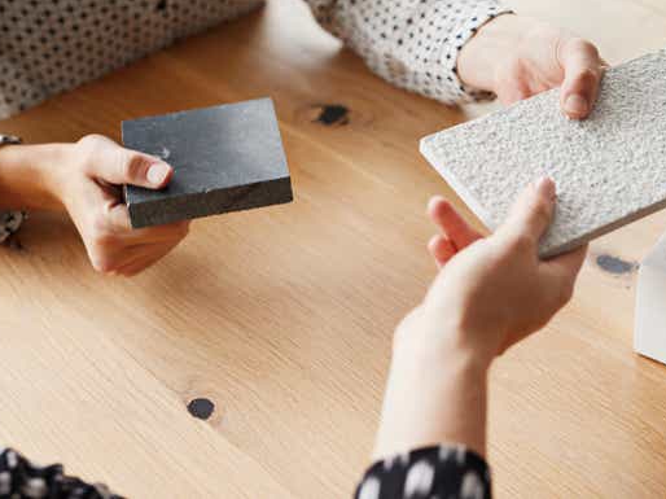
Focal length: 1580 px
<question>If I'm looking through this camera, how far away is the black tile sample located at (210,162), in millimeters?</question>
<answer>Close to 973 mm.</answer>
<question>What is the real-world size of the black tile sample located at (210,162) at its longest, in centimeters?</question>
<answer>10.0 cm.</answer>
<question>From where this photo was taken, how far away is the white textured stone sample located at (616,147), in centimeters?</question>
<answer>92.7 cm.</answer>
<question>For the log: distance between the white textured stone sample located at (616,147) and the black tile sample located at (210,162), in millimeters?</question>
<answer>Around 249 mm, point to point.</answer>
